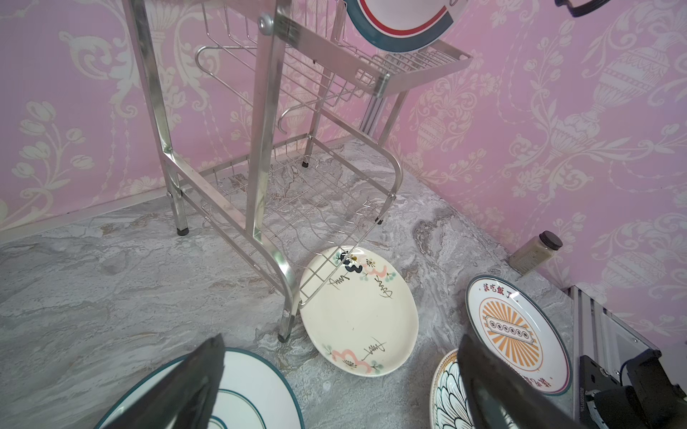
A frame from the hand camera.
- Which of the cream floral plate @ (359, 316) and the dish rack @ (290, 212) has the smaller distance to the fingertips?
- The cream floral plate.
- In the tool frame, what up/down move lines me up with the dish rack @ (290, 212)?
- Down by 13.7 cm.
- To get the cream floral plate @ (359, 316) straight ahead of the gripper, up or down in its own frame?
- Down.
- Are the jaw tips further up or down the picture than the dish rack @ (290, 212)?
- Down.
